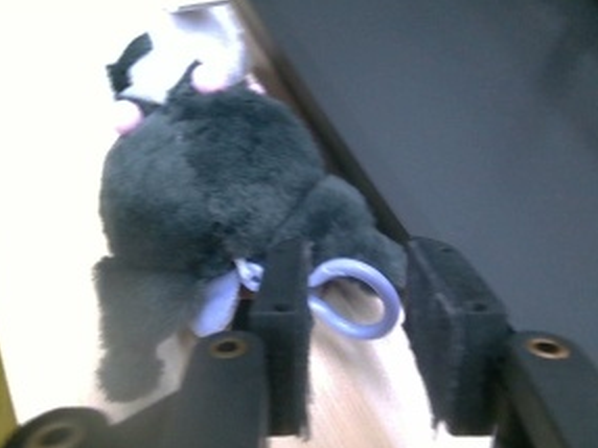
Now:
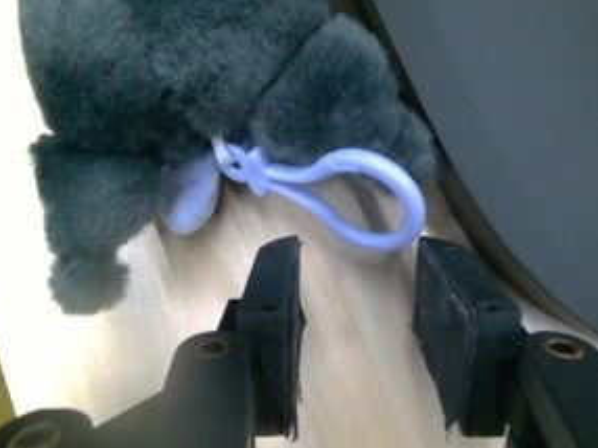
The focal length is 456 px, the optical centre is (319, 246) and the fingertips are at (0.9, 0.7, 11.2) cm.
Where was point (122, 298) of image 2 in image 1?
[156, 388]
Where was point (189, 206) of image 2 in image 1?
[213, 313]
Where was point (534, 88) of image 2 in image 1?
[468, 210]
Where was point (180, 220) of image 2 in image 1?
[205, 325]
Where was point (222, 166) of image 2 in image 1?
[244, 280]
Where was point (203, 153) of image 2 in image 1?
[229, 271]
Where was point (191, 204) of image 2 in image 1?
[215, 311]
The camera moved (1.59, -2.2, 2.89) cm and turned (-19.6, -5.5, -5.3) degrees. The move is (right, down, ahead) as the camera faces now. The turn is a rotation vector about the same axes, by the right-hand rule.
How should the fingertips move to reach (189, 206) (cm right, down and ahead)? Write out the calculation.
Same point in image 1: (213, 313)
Lens distortion: small
Corrected for the turn = (213, 313) rotated by (19.6, 5.5, 5.3) degrees = (259, 148)
Shift in x = 259 - 189 = 70 px
Pixels from centre = 259 - 319 = -60 px
Depth = (focal length × move right - pixels from centre × move ahead) / shift = (456 × 1.59 - (-60) × 2.89) / 70 = (725.04 - (-173.4)) / 70 = 898.44 / 70 = 12.8 cm
Right of the camera = (x - centre x) × depth / focal length = (189 - 319) × 12.8 / 456 = -3.6 cm
Down from the camera = (y - centre y) × depth / focal length = (206 - 246) × 12.8 / 456 = -1.1 cm
Offset = (right, down, depth) - fingertips = (-3.6, -1.1, 12.8) - (0.9, 0.7, 11.2) = (-4.5, -1.8, 1.6) cm
If I closed now, would that point be between the fingertips? no
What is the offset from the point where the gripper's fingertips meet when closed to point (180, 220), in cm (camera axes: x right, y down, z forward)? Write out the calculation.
Same point in image 1: (205, 325)
Lens distortion: small
Corrected for the turn = (205, 325) rotated by (19.6, 5.5, 5.3) degrees = (251, 159)
Shift in x = 251 - 180 = 71 px
Pixels from centre = 251 - 319 = -68 px
Depth = (focal length × move right - pixels from centre × move ahead) / shift = (456 × 1.59 - (-68) × 2.89) / 71 = (725.04 - (-196.52)) / 71 = 921.56 / 71 = 13.0 cm
Right of the camera = (x - centre x) × depth / focal length = (180 - 319) × 13.0 / 456 = -4.0 cm
Down from the camera = (y - centre y) × depth / focal length = (220 - 246) × 13.0 / 456 = -0.7 cm
Offset = (right, down, depth) - fingertips = (-4.0, -0.7, 13.0) - (0.9, 0.7, 11.2) = (-4.9, -1.4, 1.8) cm
If I closed now, would that point be between the fingertips? no
